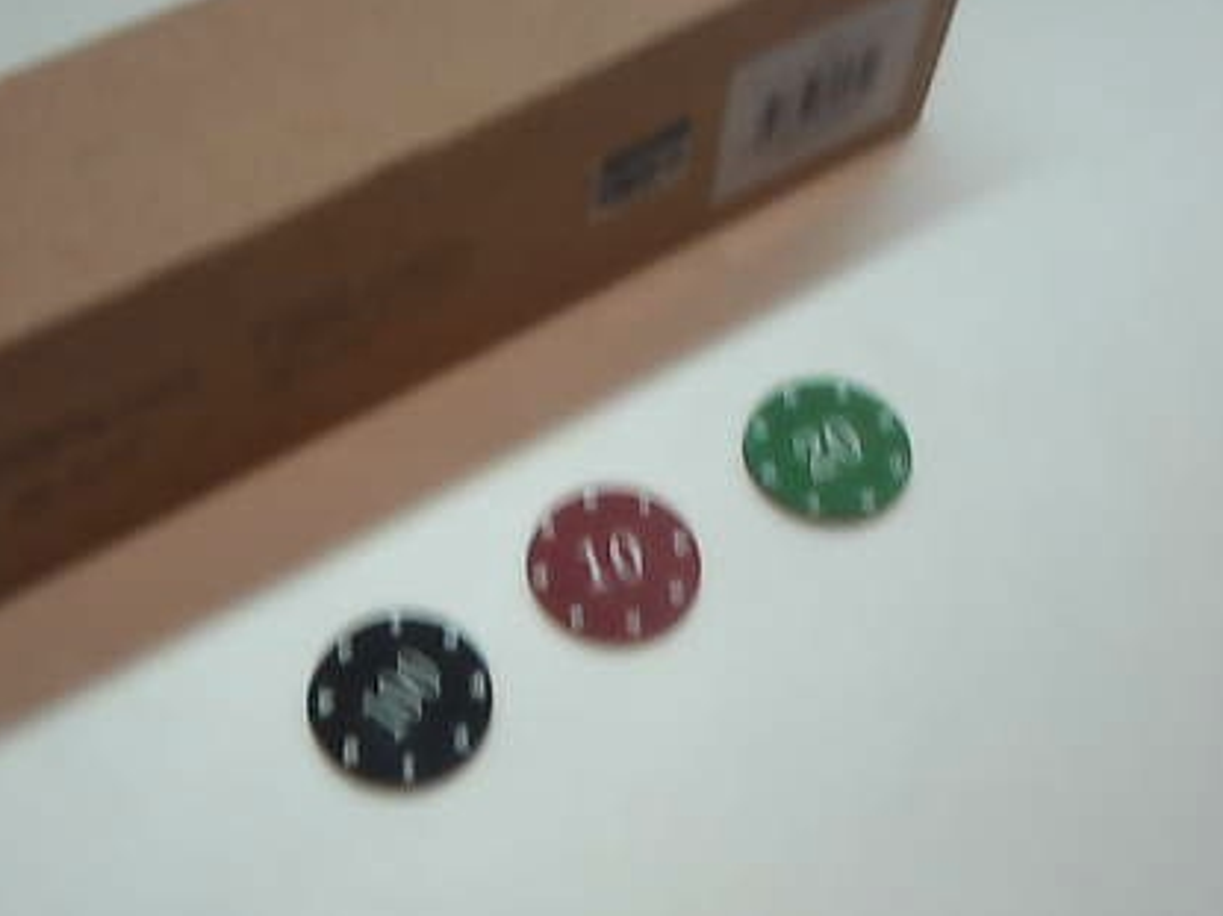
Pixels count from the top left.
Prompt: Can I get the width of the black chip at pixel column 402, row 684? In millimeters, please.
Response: 38 millimeters

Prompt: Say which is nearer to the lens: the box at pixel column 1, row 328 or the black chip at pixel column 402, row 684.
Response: the box

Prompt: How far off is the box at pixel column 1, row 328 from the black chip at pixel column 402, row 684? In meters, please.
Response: 0.103 meters

